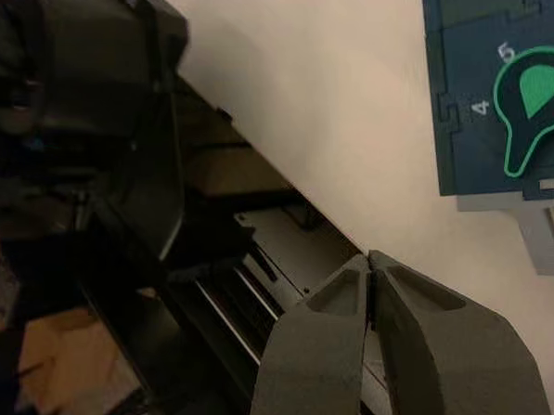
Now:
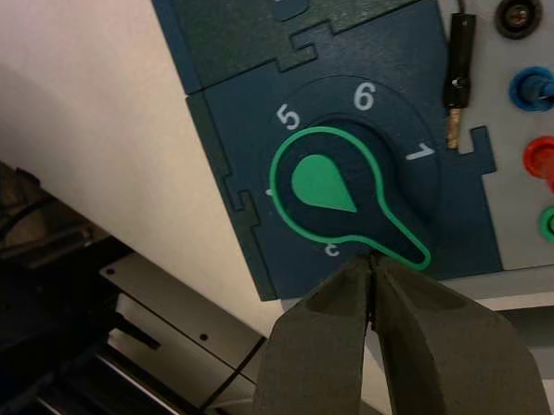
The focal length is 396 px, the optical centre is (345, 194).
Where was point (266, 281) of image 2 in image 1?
[450, 178]
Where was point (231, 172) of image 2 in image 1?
[446, 90]
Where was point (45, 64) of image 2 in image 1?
[270, 30]
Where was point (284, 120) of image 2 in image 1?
[502, 54]
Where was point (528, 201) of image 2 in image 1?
out of view
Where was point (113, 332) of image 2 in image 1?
[247, 256]
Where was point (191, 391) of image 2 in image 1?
hidden
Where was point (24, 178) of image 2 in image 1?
[219, 118]
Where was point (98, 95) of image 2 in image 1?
[305, 56]
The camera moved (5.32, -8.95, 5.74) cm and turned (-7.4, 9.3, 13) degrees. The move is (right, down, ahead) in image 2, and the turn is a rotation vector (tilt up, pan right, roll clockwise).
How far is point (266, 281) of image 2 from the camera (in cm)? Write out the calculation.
Same point in image 1: (450, 178)
Lens distortion: small
Corrected for the turn = (450, 178) rotated by (7.4, -9.3, -13) degrees = (373, 112)
Disparity in y = 112 - 281 = -169 px
Pixels from centre = 112 - 194 = -82 px
Depth = (focal length * move down - pixels from centre * move ahead) / disparity = (396 * (-8.95) - (-82) * 5.74) / (-169) = (-3544.2 - (-470.68)) / (-169) = -3073.52 / (-169) = 18.2 cm
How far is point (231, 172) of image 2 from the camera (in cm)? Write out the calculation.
Same point in image 1: (446, 90)
Lens distortion: small
Corrected for the turn = (446, 90) rotated by (7.4, -9.3, -13) degrees = (351, 23)
Disparity in y = 23 - 172 = -149 px
Pixels from centre = 23 - 194 = -171 px
Depth = (focal length * move down - pixels from centre * move ahead) / disparity = (396 * (-8.95) - (-171) * 5.74) / (-149) = (-3544.2 - (-981.54)) / (-149) = -2562.66 / (-149) = 17.2 cm
